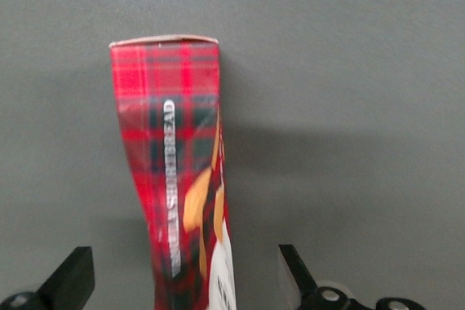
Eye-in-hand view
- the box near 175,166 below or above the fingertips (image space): Above
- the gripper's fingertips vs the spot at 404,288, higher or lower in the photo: Higher
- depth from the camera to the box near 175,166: 10.9cm
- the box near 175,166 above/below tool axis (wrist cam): Up 5.4cm
